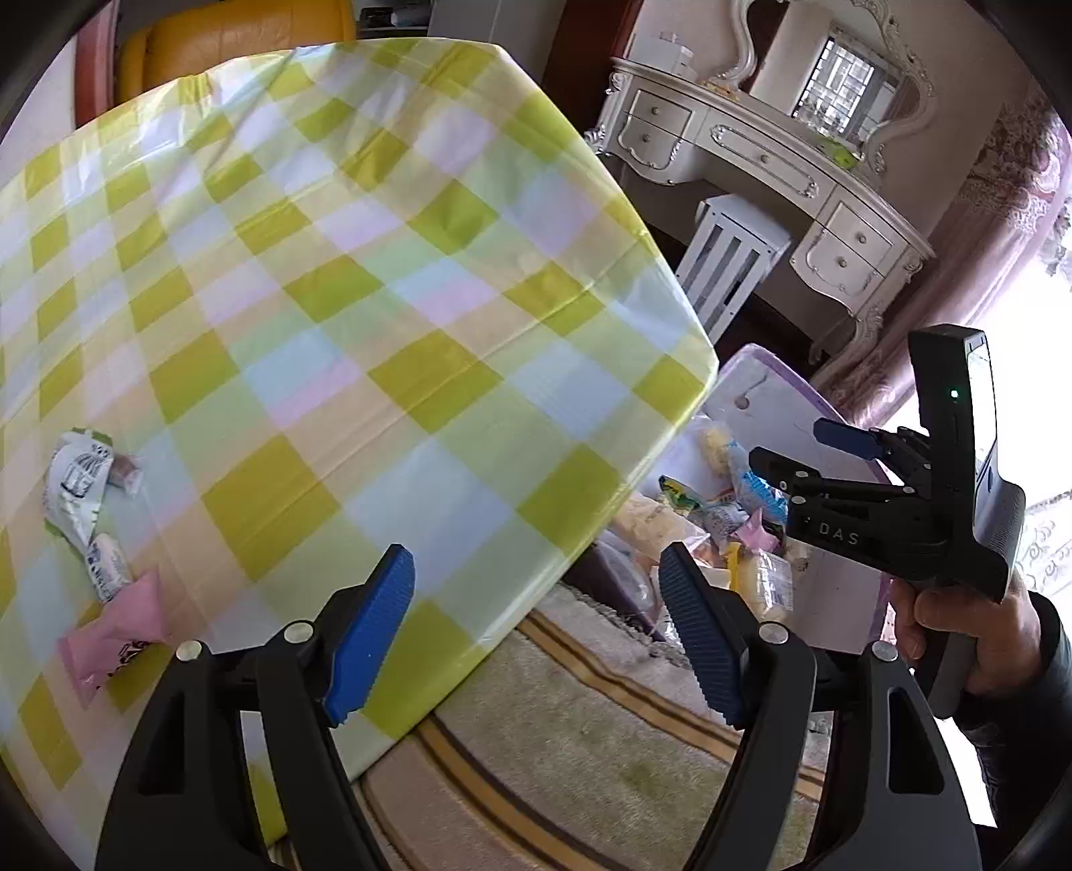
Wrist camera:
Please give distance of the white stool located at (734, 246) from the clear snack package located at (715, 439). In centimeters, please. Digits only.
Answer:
82.5
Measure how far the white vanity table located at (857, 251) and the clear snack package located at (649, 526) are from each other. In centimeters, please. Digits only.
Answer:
118.3
